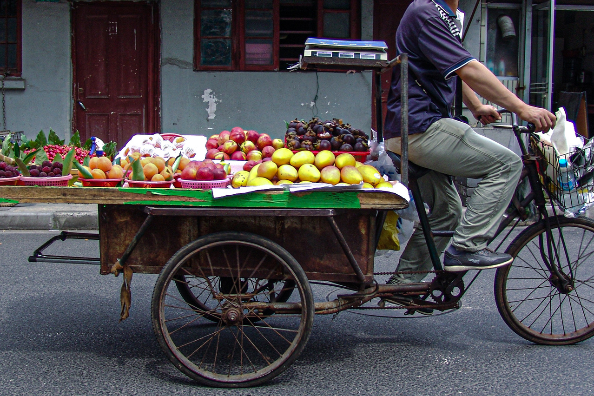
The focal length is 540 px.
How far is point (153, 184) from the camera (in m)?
2.592
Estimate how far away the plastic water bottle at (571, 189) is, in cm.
279.5
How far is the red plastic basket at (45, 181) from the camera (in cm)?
266.2
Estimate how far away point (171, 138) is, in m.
3.574
